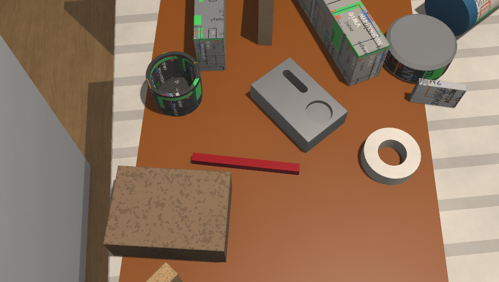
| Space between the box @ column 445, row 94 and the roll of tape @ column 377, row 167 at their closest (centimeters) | 5.3 centimetres |
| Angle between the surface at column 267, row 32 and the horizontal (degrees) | 90 degrees |
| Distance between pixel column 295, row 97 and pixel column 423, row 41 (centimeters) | 17.2 centimetres |
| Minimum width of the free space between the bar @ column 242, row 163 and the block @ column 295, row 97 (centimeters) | 2.0 centimetres |
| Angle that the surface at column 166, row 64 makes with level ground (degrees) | 89 degrees |
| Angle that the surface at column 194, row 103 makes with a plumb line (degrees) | 3 degrees |
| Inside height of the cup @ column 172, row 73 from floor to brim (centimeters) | 4.5 centimetres |
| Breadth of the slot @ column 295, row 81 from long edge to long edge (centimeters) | 1.0 centimetres |
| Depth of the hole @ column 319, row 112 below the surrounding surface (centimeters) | 0.5 centimetres |
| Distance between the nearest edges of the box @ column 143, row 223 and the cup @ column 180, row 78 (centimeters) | 8.5 centimetres |
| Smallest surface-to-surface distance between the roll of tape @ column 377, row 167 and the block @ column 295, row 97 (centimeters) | 3.5 centimetres |
